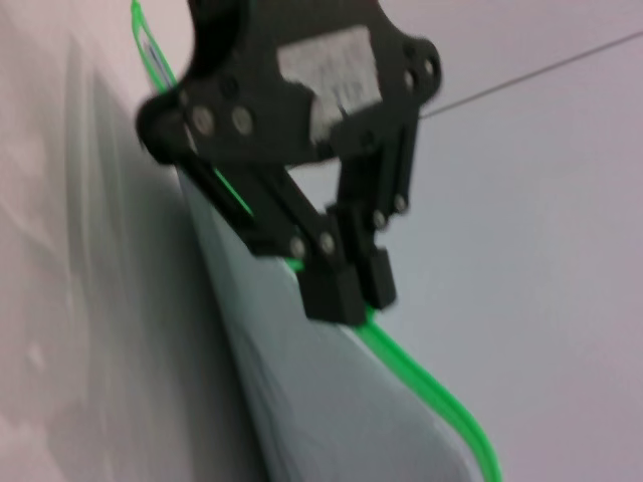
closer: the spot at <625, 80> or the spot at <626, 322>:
the spot at <626, 322>
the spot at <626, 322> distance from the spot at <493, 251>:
10.2 centimeters
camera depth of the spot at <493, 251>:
46.4 centimeters
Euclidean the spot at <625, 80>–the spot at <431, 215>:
20.3 centimeters
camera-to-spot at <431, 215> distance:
48.8 centimeters
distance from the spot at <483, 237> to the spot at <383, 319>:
10.1 centimeters
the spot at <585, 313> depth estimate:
42.9 centimeters
